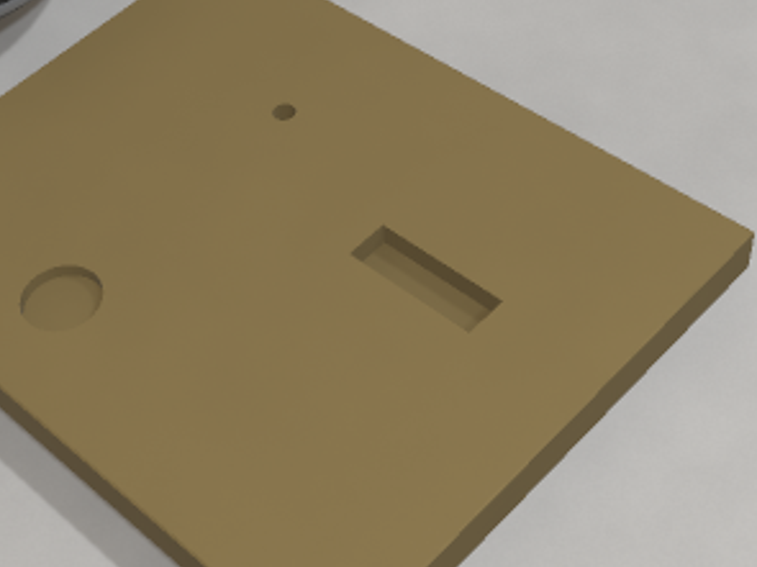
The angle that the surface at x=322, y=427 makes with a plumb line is 90°.
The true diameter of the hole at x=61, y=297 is 0.8 inches.
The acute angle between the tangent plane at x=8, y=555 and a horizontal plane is 0°.
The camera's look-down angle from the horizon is 51°.
